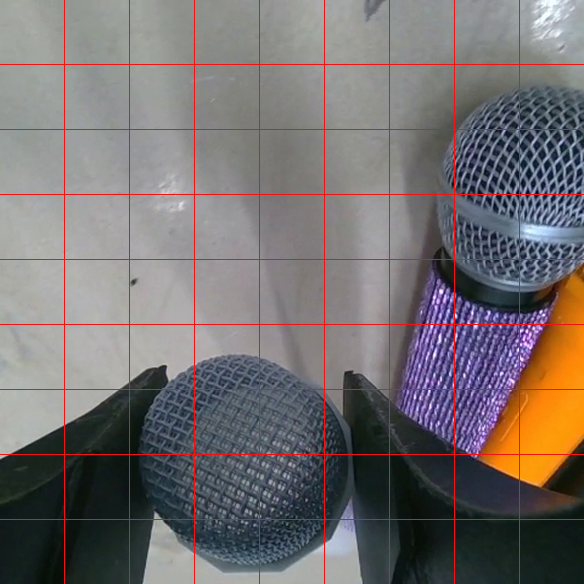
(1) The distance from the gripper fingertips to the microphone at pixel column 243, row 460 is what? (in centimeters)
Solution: The microphone at pixel column 243, row 460 is 4 cm away.
